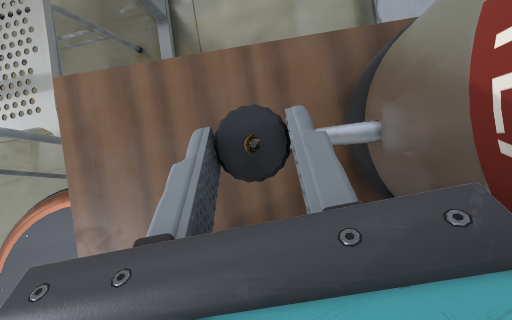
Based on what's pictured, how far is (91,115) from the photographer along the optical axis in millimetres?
346

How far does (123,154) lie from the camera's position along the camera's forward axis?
1.127ft

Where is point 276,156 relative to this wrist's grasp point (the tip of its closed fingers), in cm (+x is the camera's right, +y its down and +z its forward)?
(1.2, 1.2, -1.3)

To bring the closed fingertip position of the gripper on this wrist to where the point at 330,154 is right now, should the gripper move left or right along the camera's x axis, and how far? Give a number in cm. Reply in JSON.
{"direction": "right", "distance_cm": 2.9}

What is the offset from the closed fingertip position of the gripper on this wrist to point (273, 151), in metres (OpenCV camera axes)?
(0.011, 0.010, -0.013)

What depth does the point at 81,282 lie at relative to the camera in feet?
0.217

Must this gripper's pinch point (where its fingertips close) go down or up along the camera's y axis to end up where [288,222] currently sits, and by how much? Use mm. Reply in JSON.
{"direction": "down", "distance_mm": 28}

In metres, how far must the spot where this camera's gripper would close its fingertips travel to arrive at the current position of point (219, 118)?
0.184

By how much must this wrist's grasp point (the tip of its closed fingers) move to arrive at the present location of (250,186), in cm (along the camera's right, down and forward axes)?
(-0.4, 4.4, 17.6)

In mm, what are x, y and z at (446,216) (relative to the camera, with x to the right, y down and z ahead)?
(37, 11, 57)

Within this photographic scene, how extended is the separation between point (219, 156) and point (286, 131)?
3.5 centimetres

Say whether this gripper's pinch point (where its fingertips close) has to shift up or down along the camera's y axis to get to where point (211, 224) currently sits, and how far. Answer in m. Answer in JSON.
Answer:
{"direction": "down", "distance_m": 0.040}

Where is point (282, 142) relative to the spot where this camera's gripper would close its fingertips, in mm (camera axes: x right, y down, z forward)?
(15, 5, -13)

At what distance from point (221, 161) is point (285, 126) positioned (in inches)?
1.41

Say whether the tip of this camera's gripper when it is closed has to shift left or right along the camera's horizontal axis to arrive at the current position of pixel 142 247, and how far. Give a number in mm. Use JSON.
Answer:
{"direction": "left", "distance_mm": 26}

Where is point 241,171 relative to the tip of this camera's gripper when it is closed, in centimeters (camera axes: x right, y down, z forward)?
(-0.5, 1.9, -1.1)

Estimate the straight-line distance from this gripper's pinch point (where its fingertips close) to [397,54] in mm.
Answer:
121

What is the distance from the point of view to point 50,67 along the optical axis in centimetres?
63.6

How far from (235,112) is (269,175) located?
35 millimetres

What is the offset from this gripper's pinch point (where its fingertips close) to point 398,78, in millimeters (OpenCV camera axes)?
(90, -36, 26)
